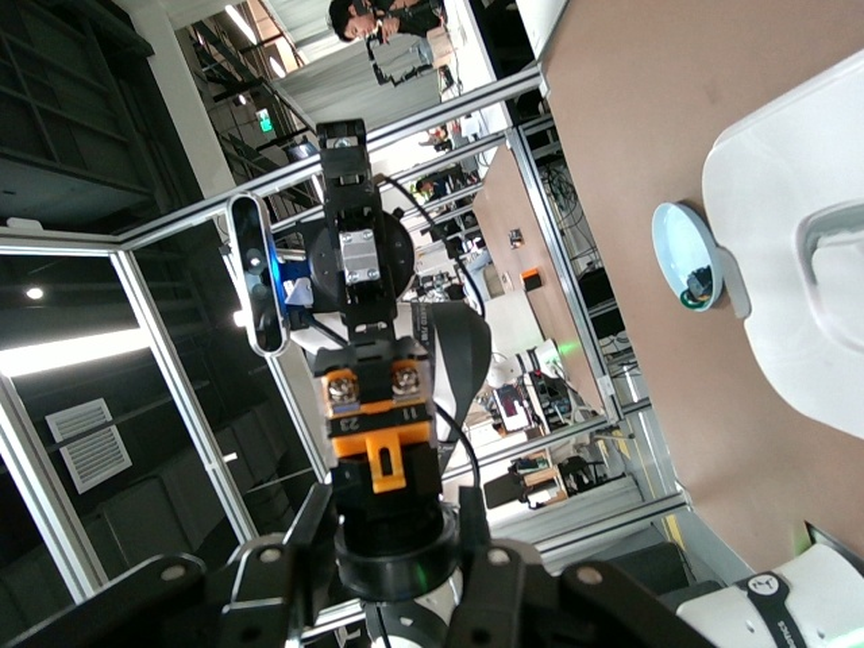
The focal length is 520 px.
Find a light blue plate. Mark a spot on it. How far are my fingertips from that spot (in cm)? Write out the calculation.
Where the fingertips would meet: at (401, 516), depth ≈ 16.4 cm
Light blue plate: at (685, 249), depth ≈ 85.5 cm
Forward = object depth - fingertip depth = 85.5 - 16.4 = 69.1 cm
Right of the fingertips ≈ 42.1 cm
Down from the fingertips ≈ -18.7 cm
Straight-line distance = sqrt(forward^2 + right^2 + down^2) = sqrt(69.1^2 + 42.1^2 + (-18.7)^2) = 83.0 cm
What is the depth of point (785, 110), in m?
0.320
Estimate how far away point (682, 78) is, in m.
0.696
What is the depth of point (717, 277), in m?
0.771
